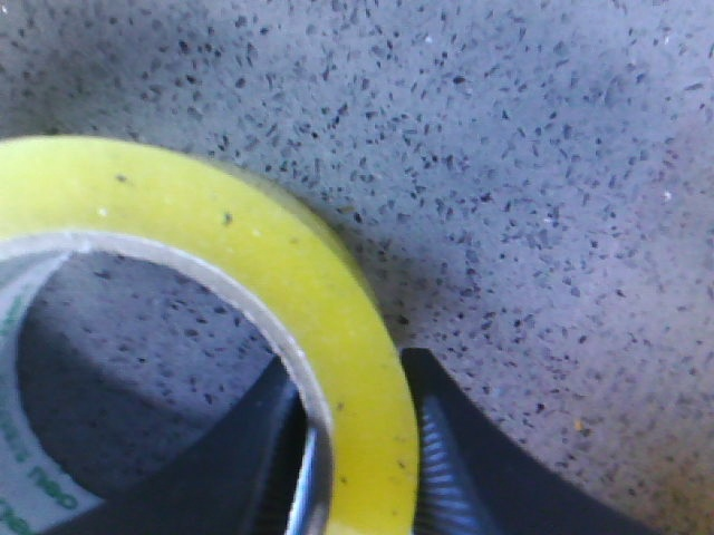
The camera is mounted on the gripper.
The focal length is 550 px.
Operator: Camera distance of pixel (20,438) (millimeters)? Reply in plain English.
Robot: About 139 millimeters.
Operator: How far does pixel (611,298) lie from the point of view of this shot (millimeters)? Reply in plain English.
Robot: 149 millimeters.
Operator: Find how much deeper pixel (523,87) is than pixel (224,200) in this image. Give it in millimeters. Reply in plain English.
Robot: I'd say 54 millimeters.
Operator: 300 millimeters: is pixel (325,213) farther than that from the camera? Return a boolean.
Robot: False
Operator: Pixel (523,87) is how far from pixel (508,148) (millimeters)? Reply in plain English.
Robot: 16 millimeters or so.
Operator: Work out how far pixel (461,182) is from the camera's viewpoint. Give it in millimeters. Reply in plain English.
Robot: Maybe 143 millimeters.
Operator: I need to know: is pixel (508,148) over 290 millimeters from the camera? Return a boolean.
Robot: False
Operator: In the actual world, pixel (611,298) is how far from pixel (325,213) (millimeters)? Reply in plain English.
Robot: approx 81 millimeters
